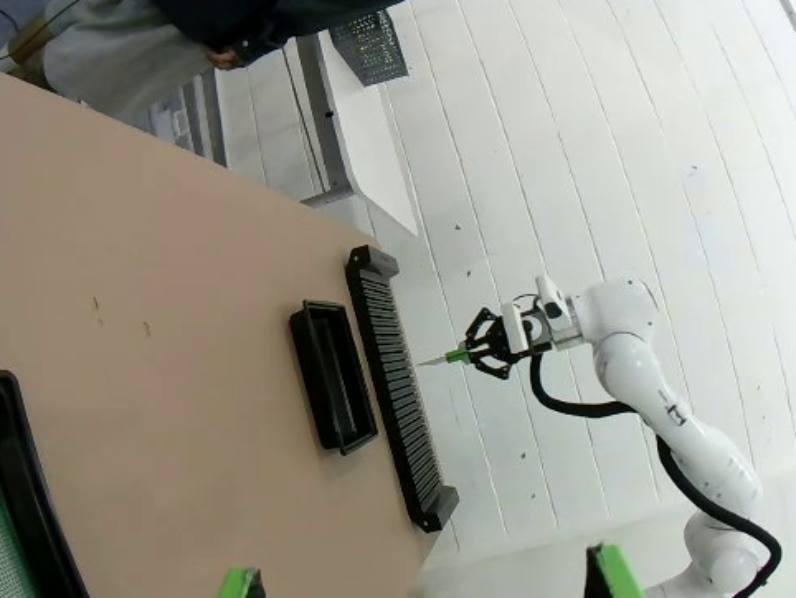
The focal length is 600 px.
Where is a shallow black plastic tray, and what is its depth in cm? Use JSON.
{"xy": [311, 321], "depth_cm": 67.1}
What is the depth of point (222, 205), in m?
0.581
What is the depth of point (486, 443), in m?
2.128
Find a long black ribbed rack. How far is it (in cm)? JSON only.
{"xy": [370, 268], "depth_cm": 96.0}
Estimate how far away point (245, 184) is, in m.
0.646
